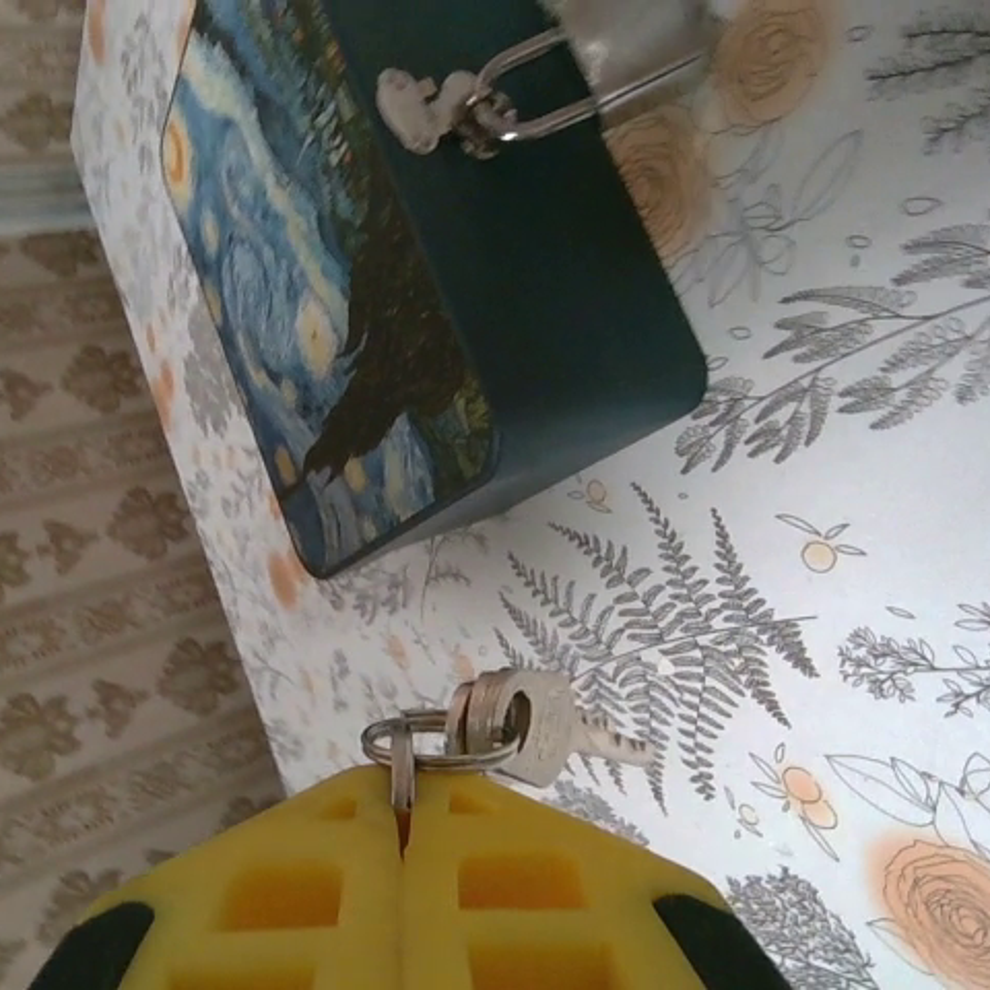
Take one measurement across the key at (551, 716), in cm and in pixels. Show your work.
Actual span ≈ 1.3 cm
Edge pixels: (551, 673), (551, 782)
Span in the image = 782 − 673 = 109 px
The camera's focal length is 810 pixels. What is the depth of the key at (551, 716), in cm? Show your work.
Distance = focal length × actual span ÷ span in the image = 810 × 1.3 ÷ 109 = 9.7 cm
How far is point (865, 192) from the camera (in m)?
0.166
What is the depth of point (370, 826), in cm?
7.5
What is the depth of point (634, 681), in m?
0.262
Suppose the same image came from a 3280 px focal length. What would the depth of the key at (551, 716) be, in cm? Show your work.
Distance = focal length × actual span ÷ span in the image = 3280 × 1.3 ÷ 109 = 39.1 cm
